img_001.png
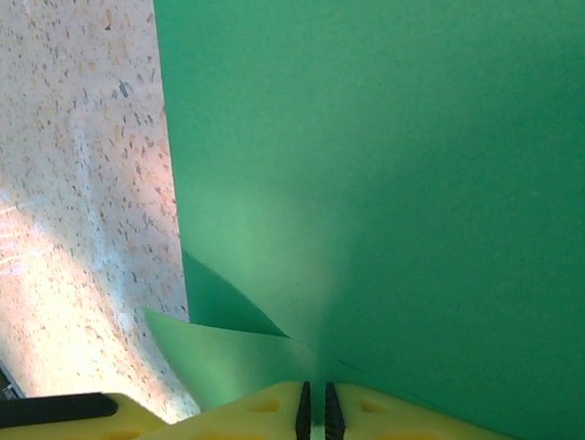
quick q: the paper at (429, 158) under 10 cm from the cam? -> Yes.
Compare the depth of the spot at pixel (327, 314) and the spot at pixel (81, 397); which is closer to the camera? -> spot at pixel (327, 314)
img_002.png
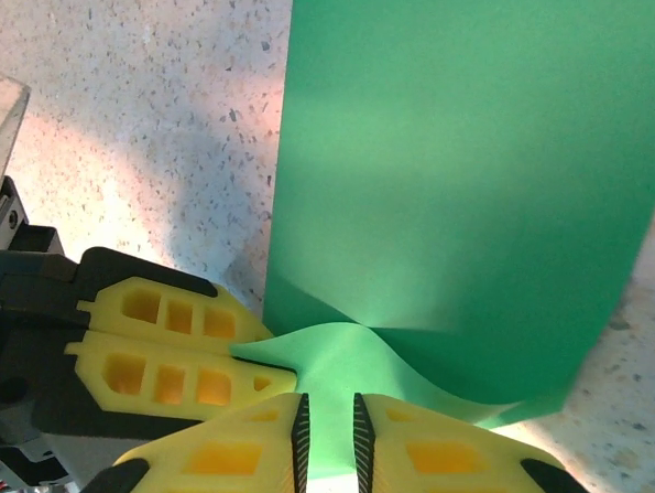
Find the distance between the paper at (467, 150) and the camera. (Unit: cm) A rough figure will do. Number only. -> 10
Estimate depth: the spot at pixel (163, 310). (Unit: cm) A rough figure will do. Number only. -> 12
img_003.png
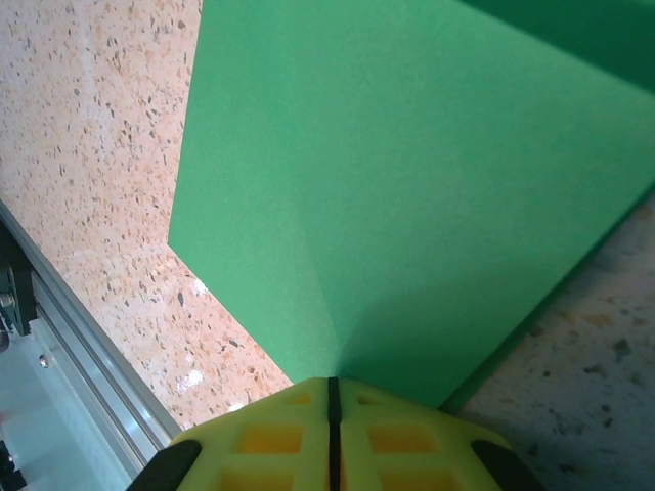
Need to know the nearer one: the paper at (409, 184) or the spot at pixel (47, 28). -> paper at (409, 184)
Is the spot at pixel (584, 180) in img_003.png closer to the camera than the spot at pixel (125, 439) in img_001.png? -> Yes.
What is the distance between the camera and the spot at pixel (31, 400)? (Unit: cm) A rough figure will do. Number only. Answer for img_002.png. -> 9
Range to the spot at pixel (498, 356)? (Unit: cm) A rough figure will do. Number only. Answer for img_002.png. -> 10
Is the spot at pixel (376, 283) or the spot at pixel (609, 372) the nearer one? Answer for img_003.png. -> spot at pixel (609, 372)
